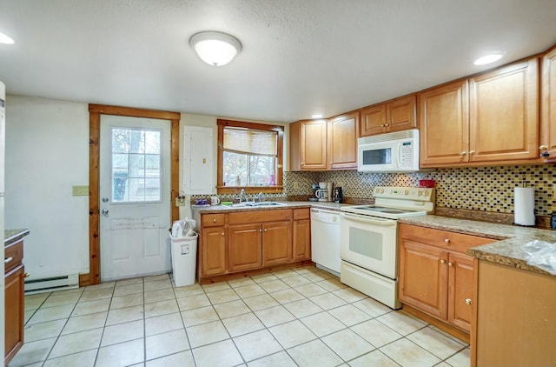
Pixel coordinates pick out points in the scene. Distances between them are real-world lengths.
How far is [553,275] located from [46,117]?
4207 millimetres

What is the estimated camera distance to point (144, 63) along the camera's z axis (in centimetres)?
199

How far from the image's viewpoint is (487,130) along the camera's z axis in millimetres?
2102

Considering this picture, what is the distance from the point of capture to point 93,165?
3.07 m

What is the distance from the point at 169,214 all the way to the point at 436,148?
3.16 meters

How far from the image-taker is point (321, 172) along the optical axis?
14.4 ft

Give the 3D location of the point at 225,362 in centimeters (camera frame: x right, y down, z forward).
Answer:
(-35, 119, 175)

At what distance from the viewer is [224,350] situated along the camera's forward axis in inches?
74.1

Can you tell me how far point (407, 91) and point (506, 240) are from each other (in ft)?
5.46

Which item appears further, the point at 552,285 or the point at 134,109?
the point at 134,109

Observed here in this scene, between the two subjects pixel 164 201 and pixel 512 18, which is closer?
pixel 512 18

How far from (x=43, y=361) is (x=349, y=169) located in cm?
334

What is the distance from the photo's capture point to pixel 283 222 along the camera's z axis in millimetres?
3479

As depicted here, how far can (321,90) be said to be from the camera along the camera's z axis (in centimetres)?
261

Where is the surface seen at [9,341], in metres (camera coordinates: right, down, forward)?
(-1.62, 0.95, 1.58)

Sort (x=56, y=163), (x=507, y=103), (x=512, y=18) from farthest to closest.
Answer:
(x=56, y=163) > (x=507, y=103) > (x=512, y=18)

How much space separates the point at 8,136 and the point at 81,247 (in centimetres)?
138

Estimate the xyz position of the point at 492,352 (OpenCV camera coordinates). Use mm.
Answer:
(1001, 789, 1226)

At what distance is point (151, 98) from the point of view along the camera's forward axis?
2.88m

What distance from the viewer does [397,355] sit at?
71.9 inches

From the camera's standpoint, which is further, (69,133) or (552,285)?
(69,133)

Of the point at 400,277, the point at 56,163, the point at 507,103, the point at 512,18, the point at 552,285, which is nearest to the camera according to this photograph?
the point at 552,285

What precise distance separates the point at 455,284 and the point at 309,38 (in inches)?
81.1
